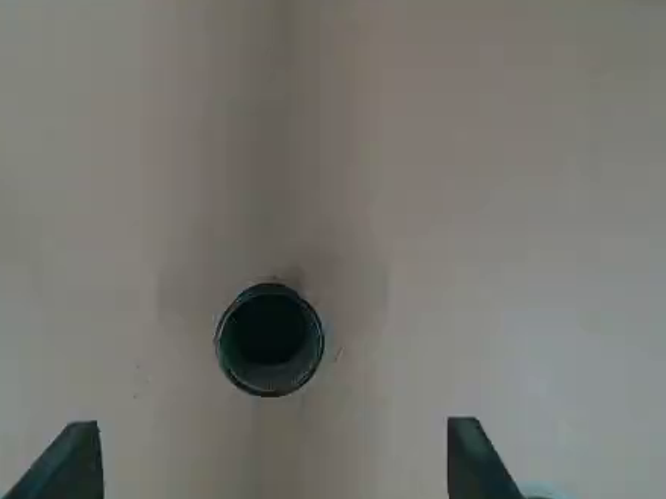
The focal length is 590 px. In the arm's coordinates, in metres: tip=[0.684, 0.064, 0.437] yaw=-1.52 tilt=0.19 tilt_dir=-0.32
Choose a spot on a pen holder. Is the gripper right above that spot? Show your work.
Pen holder: at (270, 338)
Going straight down, the gripper lands at: (275, 301)
Gap right in the image ≈ -0.004 m
Gap up in the image ≈ -0.036 m
Image right, in the arm's axes = (cos(yaw), sin(yaw)) = (cos(-1.52), sin(-1.52)) = (0.051, -0.999)
Image up, in the arm's axes = (-sin(yaw), cos(yaw)) = (0.999, 0.051)
Move = gap right × image right + gap up × image up = -0.004 × (0.051, -0.999) + (-0.036) × (0.999, 0.051) = (-0.036, 0.002) m
Goal = tip + move = (0.684, 0.064) + (-0.036, 0.002) = (0.648, 0.066) m
Distance to move = √((-0.036)² + 0.002²) = 0.036 m
Lined up (within 0.02 m)? 0.036 ≥ 0.02, so no
